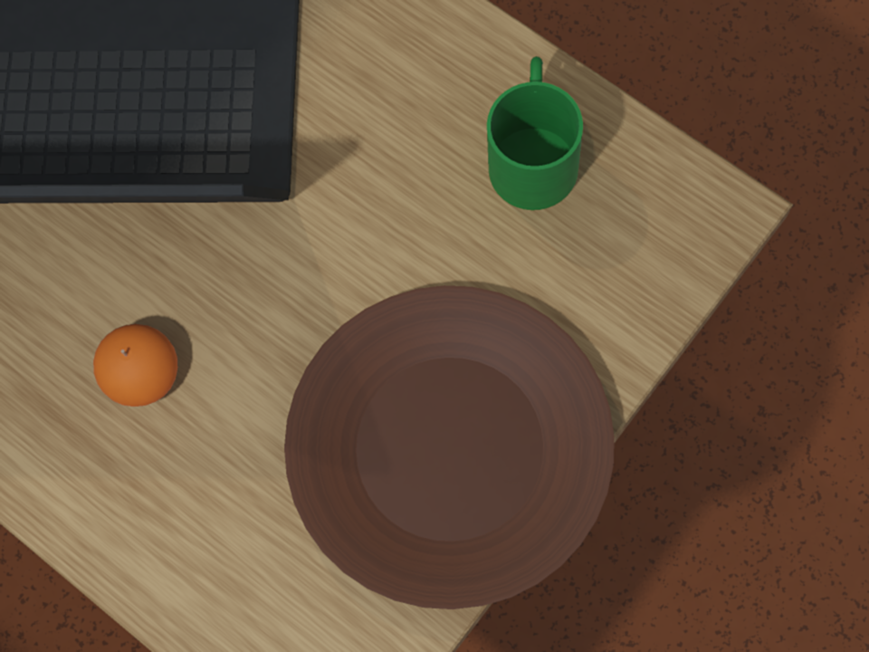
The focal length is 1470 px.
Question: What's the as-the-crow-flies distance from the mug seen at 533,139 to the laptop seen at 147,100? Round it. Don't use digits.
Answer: thirty-two centimetres

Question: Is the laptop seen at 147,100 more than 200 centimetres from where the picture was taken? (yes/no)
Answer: no

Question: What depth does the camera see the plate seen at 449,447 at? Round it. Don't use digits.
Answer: one hundred thirteen centimetres

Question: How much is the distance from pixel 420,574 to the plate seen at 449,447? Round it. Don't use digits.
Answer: ten centimetres

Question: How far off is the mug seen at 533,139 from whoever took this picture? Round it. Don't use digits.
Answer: one hundred twenty centimetres

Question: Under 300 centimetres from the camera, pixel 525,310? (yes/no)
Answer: yes

